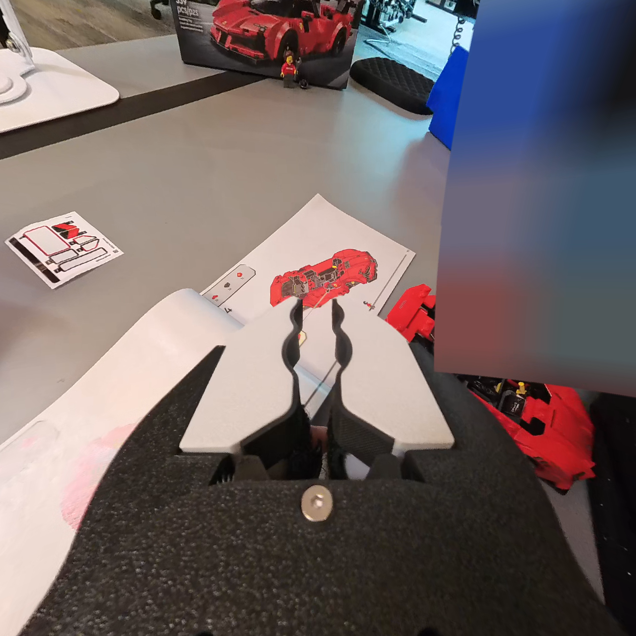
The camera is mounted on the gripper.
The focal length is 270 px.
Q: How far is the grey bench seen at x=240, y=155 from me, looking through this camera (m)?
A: approximately 0.315 meters
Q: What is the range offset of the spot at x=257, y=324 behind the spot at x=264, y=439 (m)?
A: approximately 0.040 meters
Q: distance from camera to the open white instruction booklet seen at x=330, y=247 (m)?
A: approximately 0.262 meters
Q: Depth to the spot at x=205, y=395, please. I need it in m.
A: approximately 0.077 meters
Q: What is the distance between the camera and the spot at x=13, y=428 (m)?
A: approximately 0.147 meters
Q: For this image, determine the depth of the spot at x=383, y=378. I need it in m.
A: approximately 0.081 meters
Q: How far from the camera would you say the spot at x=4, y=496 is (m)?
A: approximately 0.131 meters
